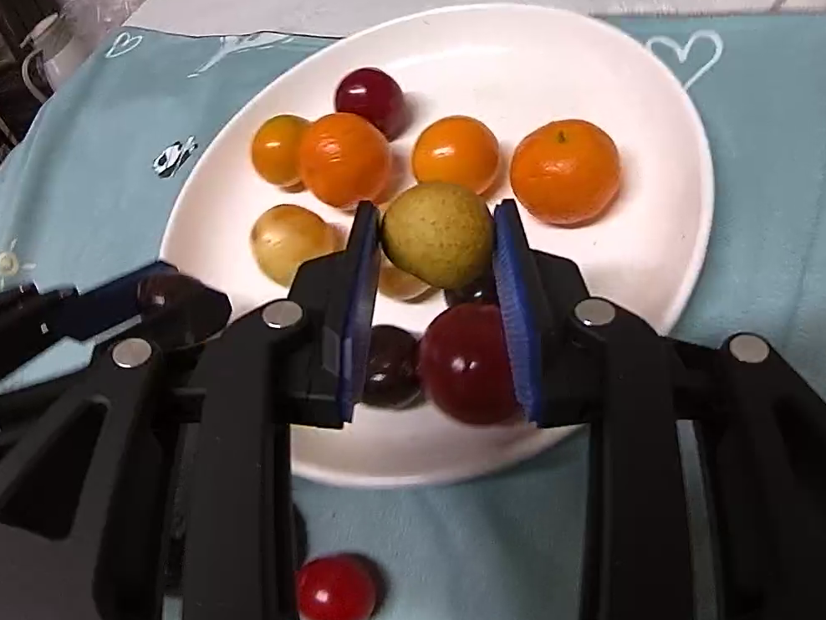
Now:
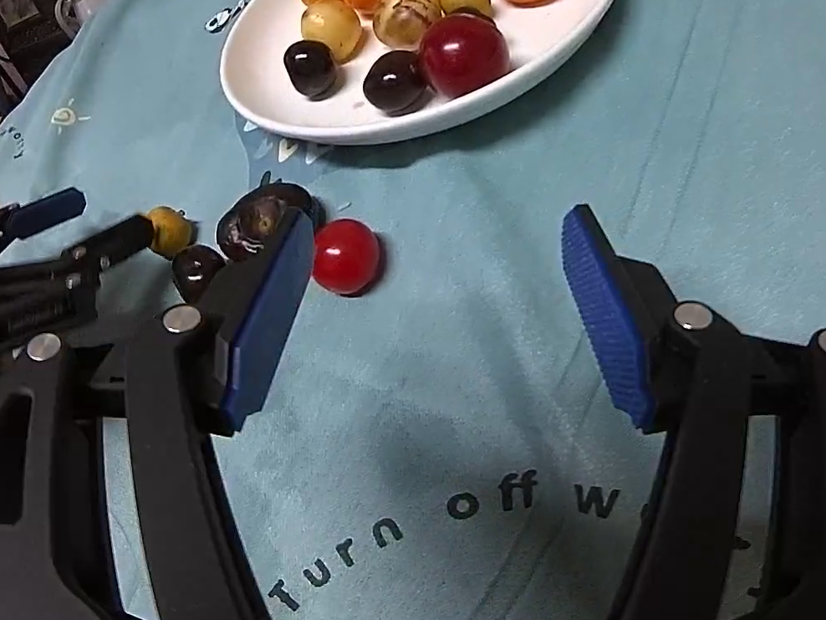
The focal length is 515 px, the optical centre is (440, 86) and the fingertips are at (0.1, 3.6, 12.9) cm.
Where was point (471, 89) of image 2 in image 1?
[486, 422]
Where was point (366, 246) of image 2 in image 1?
[360, 587]
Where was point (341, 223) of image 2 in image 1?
[327, 561]
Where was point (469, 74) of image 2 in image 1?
[482, 410]
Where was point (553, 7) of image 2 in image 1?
[606, 229]
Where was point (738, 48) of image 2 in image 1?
out of view
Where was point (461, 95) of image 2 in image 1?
[473, 429]
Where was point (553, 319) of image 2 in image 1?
out of view
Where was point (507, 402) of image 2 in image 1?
out of view
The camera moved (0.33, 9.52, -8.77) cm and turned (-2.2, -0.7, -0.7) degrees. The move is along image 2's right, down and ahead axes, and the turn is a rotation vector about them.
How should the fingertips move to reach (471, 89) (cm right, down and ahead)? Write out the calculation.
Match in image 1: (486, 422)
Lens distortion: too large to triangulate
Estimated depth ≈ 22.5 cm
Right of the camera = (x - centre x) × depth / focal length = (471 - 440) × 22.5 / 515 = 1.4 cm
Down from the camera = (y - centre y) × depth / focal length = (89 - 86) × 22.5 / 515 = 0.1 cm
From the fingertips = (right, down, depth) - fingertips = (1.4, 0.1, 22.5) - (0.1, 3.6, 12.9) = (1.3, -3.5, 9.6) cm
Between the fingers? no
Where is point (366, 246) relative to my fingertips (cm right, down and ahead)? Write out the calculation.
Match in image 1: (360, 587)
Lens distortion: too large to triangulate
Estimated depth ≈ 19.4 cm
Right of the camera ≈ -2.9 cm
Down from the camera ≈ 6.3 cm
From the fingertips = (right, down, depth) - fingertips = (-2.9, 6.3, 19.4) - (0.1, 3.6, 12.9) = (-3.0, 2.7, 6.5) cm
Between the fingers? no
